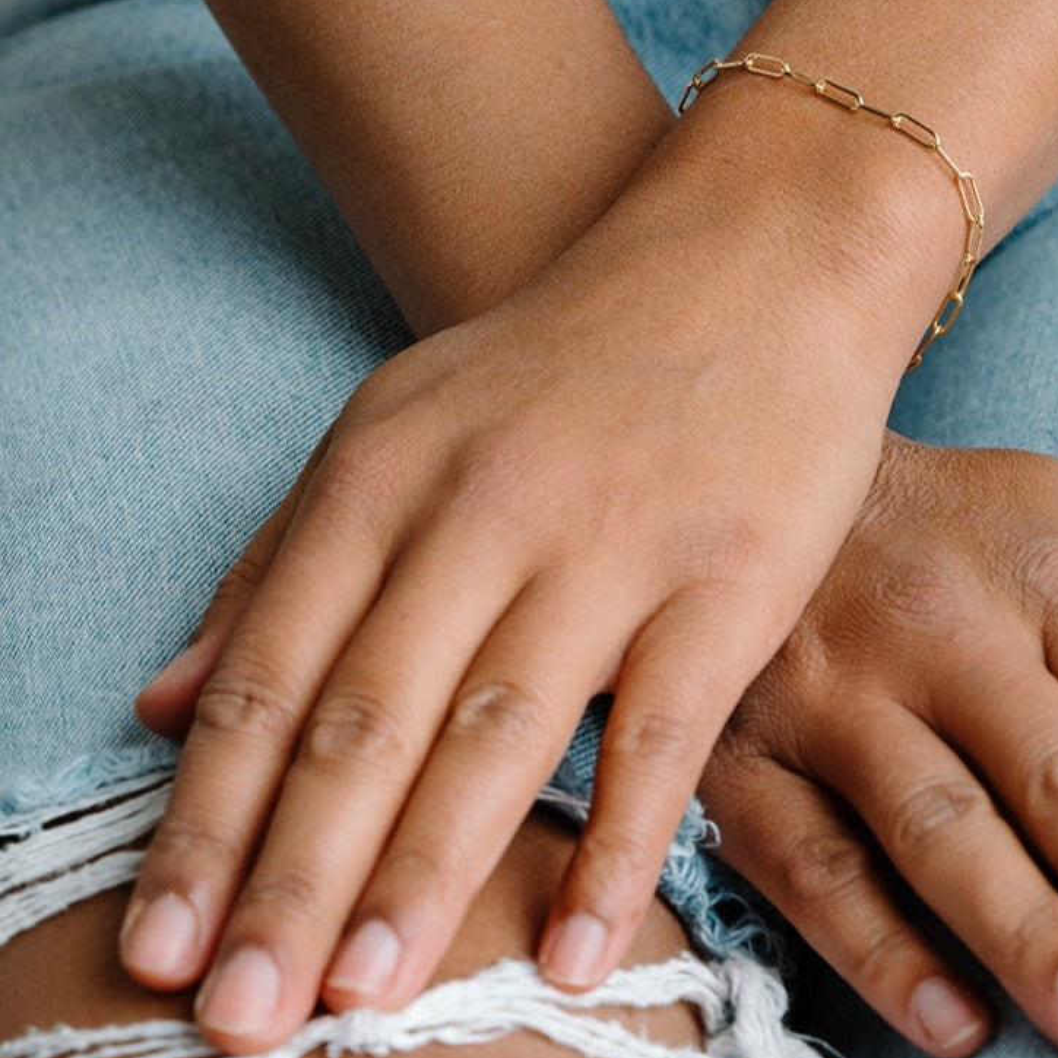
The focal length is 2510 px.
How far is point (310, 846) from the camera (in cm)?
33.3
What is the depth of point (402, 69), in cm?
43.8
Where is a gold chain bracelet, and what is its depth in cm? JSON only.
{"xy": [896, 126], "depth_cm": 40.8}
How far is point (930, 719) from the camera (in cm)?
37.6
